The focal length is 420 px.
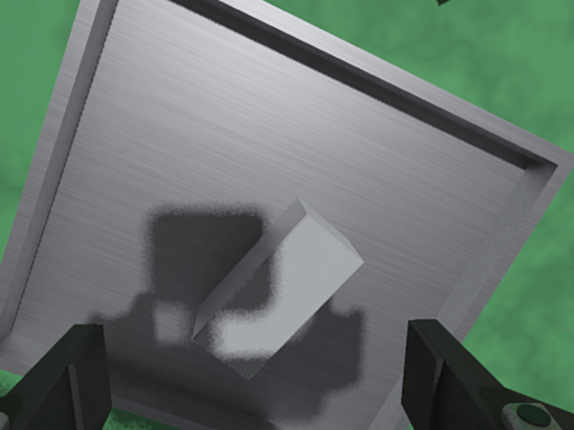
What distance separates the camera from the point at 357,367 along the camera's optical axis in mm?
212

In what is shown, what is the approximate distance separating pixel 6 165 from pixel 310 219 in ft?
0.434

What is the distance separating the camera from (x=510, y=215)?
0.189m

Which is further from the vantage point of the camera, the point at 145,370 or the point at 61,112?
the point at 145,370

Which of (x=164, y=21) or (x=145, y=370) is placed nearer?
(x=164, y=21)

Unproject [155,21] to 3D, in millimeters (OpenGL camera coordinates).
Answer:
(-52, 76, -160)

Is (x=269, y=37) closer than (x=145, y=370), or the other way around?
(x=269, y=37)

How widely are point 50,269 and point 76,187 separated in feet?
0.136

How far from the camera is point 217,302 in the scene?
173 mm

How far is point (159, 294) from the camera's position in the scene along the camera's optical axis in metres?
0.191

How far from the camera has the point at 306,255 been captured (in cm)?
16.1

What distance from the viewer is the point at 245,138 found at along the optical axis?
17.6 centimetres

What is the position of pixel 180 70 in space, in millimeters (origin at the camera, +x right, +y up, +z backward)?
(-44, 59, -166)

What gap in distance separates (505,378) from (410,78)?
0.166 metres

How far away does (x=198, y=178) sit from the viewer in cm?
17.9

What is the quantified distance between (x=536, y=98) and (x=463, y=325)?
104 millimetres

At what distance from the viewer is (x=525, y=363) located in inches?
8.82
